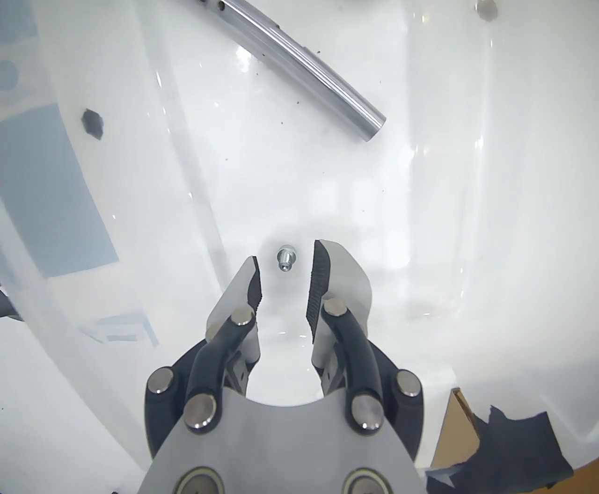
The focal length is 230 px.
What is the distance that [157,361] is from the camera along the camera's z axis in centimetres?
19.9

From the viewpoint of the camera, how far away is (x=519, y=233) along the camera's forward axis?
0.469ft

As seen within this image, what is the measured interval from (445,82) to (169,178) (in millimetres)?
167

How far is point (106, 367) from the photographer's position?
0.210 m

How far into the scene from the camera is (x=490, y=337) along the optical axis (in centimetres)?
17.5

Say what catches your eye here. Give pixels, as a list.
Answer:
- clear plastic tray (444, 187)

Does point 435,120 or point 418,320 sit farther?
point 418,320

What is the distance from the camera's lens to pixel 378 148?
128 mm

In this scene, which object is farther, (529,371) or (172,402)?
(529,371)

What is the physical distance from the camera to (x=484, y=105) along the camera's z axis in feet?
0.380

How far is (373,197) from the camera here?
0.139m

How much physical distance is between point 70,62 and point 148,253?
119 mm

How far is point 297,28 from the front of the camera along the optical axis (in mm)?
107

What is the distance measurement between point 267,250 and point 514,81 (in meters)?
0.176

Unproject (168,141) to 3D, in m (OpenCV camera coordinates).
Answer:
(-0.073, -0.060, 0.128)

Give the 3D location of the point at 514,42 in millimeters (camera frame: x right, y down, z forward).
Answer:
(120, -111, 104)

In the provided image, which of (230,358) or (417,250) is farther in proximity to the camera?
(417,250)

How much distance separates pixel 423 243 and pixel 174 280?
0.176 meters
